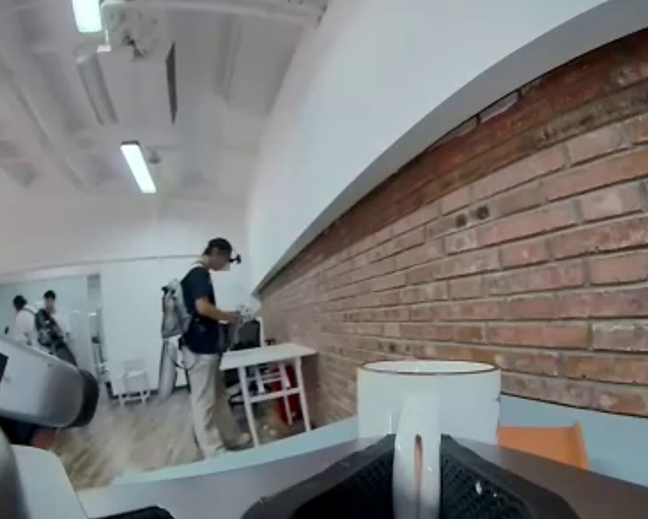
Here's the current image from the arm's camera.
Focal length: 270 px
Please report the distance between the lens and the spot at pixel (167, 270).
Answer: Close to 4.37 m.
Could you estimate how far the spot at pixel (248, 126) is from the camera?
Answer: 3.10 m.
Need depth of the mug at (429, 395) from the camera.
Answer: 0.10 m, roughly.
Is the spot at pixel (624, 411) nearer to the point the photo was taken from than the spot at pixel (324, 268)?
Answer: Yes.
From the camera's point of view, is the spot at pixel (254, 294) or the spot at pixel (367, 280) farther away?
Answer: That would be the spot at pixel (254, 294).
How far apart, point to point, are the mug at (429, 395) and the spot at pixel (624, 411)?
Answer: Approximately 0.48 m.
The spot at pixel (248, 126) is how far from the spot at pixel (627, 364)?
Answer: Somewhere around 3.60 m.
distance from the spot at pixel (367, 280) to the spot at pixel (254, 294)?
Answer: Around 3.42 m.
